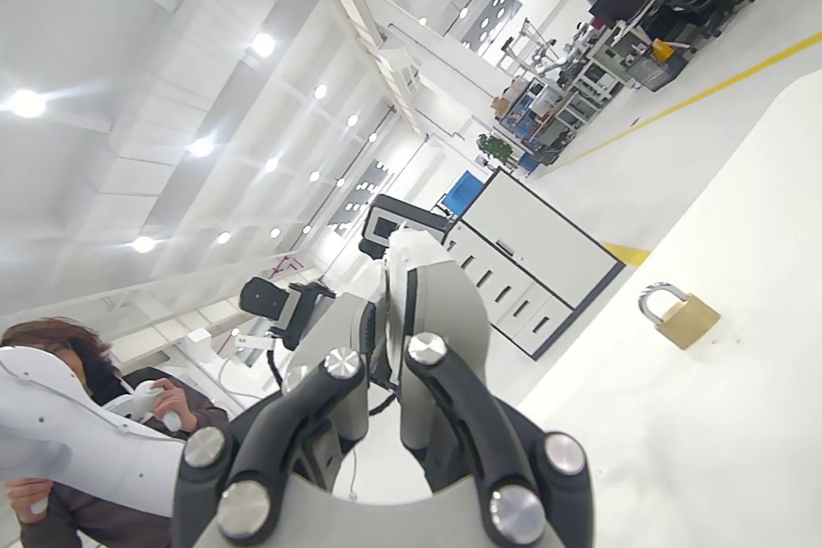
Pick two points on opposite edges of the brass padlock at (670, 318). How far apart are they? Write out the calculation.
Real size ≈ 4.3 cm
Edges: (660, 332), (690, 294)
Size in pixels = √((690 - 660)² + (332 - 294)²) = 48 px
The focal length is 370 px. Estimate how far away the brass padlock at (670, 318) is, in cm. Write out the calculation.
Depth = focal length × real size / size in pixels = 370 × 4.3 / 48 = 33.1 cm
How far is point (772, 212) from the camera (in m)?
0.33
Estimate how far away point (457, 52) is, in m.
5.51
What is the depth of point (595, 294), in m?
2.16
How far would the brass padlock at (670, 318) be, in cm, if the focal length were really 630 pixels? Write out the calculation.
Depth = focal length × real size / size in pixels = 630 × 4.3 / 48 = 56.4 cm
